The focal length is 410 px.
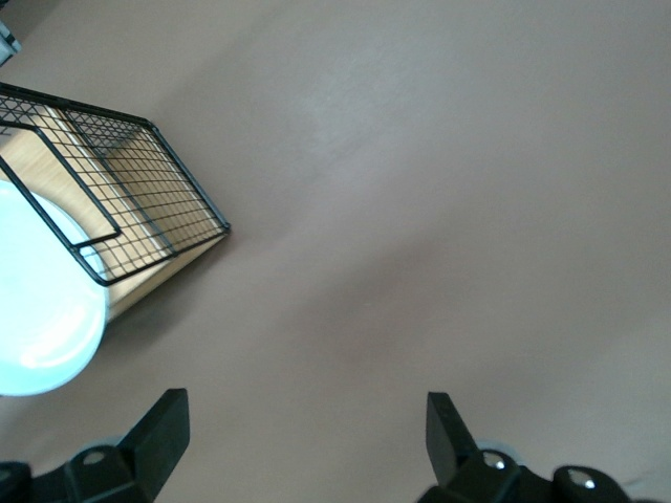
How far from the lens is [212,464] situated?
0.562 metres

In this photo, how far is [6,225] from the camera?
1.085 feet

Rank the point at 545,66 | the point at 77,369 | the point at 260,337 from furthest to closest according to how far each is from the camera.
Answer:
the point at 260,337 → the point at 545,66 → the point at 77,369

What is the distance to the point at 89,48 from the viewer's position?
18.01 inches

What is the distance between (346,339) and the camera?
0.511m

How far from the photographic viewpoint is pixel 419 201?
471 millimetres

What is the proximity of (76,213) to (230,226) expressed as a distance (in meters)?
0.181

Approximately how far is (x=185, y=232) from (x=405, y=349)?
11.67 inches

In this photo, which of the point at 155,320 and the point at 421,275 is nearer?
the point at 421,275

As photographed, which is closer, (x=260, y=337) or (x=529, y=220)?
(x=529, y=220)

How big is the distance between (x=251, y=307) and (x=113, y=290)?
0.190m

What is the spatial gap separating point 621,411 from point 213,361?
1.723 ft

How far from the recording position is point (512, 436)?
52.3 cm

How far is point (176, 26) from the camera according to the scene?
448 millimetres

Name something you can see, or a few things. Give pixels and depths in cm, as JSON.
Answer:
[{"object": "plate", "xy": [42, 325], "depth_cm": 34.8}]

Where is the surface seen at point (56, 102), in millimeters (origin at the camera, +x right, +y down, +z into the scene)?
(-223, -120, 318)

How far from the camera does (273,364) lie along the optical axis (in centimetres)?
52.5

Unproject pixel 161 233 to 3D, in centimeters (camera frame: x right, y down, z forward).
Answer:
(-15.0, -1.7, 34.5)
